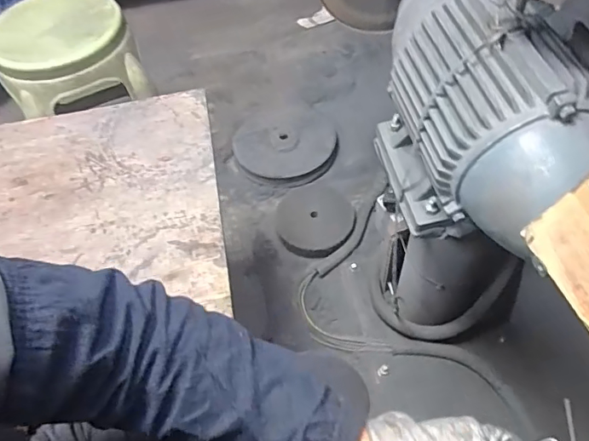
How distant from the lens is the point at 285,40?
1.738 metres

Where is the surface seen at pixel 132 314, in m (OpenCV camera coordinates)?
(-0.120, 0.070, 0.368)

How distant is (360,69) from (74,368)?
1.420 m

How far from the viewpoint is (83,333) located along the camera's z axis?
13.06 inches

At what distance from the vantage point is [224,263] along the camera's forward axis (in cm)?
62.9

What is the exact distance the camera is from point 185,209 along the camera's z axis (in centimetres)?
68.2

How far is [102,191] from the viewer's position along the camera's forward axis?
0.713 meters

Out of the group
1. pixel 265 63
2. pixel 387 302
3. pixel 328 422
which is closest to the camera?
pixel 328 422

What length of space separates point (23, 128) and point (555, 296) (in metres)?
1.007

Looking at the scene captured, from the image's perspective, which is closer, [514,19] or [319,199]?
[514,19]

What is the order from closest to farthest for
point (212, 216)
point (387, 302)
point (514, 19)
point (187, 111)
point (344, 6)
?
point (514, 19), point (212, 216), point (187, 111), point (344, 6), point (387, 302)

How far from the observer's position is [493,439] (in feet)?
1.278

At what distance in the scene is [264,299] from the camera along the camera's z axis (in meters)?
1.154

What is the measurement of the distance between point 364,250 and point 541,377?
0.466 m

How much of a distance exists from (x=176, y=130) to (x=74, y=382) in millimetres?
514

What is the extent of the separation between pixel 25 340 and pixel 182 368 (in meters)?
0.111

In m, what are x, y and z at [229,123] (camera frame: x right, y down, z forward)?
(-0.196, -0.297, 1.499)

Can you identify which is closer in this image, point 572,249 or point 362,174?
point 572,249

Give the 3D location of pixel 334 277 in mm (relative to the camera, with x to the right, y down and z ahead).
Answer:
(94, 134, 1140)

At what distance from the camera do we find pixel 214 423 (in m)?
0.378

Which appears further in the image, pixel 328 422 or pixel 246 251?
pixel 246 251

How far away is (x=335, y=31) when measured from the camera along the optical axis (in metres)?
1.751

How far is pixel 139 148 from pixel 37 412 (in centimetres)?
49.5
